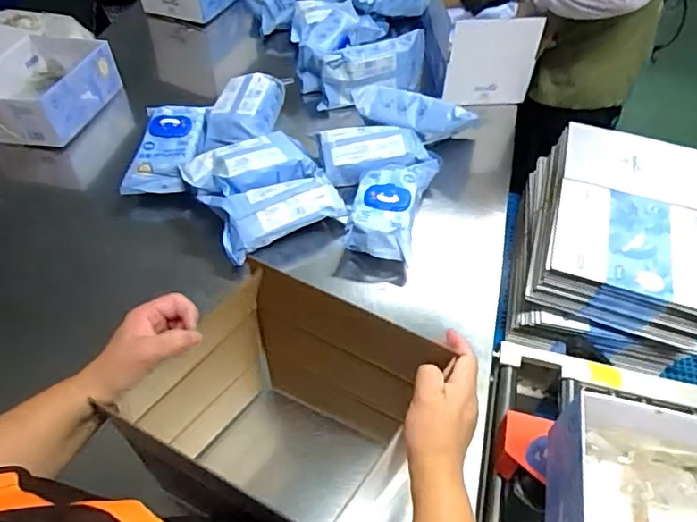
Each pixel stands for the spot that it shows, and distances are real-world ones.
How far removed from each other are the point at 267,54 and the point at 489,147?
63.8cm

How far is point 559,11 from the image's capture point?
1064 mm

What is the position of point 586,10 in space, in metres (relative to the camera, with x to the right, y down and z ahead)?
(0.458, -0.482, 1.039)

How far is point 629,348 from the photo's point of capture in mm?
1036

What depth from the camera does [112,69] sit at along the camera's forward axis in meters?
1.19

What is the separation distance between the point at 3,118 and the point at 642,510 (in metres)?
1.25

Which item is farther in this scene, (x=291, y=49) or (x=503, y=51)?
(x=291, y=49)

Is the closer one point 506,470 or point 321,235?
point 506,470

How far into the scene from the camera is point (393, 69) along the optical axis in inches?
47.57

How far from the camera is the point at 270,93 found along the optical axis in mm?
1139

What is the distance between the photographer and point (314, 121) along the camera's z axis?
1220mm

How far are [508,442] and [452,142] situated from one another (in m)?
0.67

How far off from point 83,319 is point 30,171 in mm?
436

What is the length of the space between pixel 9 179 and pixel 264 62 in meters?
0.69

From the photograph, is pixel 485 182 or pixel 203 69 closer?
pixel 485 182

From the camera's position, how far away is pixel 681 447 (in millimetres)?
592

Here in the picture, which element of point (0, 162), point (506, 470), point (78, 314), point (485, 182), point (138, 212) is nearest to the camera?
point (506, 470)

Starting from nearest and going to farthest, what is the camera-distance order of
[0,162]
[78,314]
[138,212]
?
[78,314] → [138,212] → [0,162]

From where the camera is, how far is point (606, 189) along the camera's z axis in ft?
3.46

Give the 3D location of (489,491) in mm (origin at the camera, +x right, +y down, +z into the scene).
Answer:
(189, 310, 727)

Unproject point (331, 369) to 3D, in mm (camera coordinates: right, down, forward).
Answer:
(-22, 136, 674)

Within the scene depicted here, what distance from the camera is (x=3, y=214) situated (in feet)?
3.41

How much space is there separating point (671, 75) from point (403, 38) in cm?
121.6
